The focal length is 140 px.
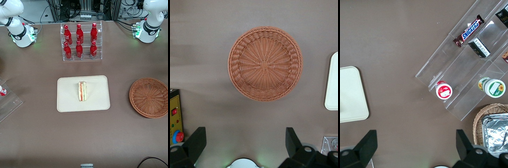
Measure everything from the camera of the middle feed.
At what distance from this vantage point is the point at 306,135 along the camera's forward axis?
0.66 metres

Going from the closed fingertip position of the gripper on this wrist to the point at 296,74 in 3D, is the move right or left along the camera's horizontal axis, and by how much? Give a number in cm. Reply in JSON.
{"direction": "right", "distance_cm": 18.0}

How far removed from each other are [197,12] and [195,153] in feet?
1.88

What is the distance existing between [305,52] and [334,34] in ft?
0.44

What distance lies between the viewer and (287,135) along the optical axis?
0.13m

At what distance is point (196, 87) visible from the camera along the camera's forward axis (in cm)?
61.8

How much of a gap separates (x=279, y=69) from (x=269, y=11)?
230 millimetres

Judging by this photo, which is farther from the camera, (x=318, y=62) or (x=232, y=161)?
(x=232, y=161)

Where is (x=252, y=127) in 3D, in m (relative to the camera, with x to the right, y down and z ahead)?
(-0.009, 0.212, 0.658)

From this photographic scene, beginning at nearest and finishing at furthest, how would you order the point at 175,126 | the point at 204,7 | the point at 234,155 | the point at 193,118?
the point at 204,7 → the point at 175,126 → the point at 193,118 → the point at 234,155

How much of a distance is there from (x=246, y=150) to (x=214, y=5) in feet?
2.21

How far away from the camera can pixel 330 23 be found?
21.20 inches

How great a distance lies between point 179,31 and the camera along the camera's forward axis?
22.22 inches

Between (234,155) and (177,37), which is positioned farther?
(234,155)

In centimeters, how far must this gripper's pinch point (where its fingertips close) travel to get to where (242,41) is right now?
42.5

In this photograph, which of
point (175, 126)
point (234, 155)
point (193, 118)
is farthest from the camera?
point (234, 155)

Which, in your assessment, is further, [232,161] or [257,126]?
[232,161]

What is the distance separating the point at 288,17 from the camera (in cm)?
53.8

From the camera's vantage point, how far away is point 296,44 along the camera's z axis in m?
0.51

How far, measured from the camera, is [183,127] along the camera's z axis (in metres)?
0.67

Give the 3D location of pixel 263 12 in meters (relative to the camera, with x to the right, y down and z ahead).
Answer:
(0.037, -0.283, 0.537)

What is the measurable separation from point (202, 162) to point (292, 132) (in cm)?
75.6

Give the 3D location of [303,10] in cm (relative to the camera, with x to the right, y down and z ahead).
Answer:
(19.5, -28.9, 53.1)

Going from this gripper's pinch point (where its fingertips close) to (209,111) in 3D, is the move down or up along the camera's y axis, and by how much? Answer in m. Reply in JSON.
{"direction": "down", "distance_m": 0.077}

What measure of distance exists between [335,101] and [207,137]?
2.098 feet

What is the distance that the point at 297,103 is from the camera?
2.040 feet

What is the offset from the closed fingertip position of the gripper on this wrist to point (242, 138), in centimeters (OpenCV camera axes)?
(-4.8, 21.9, 51.1)
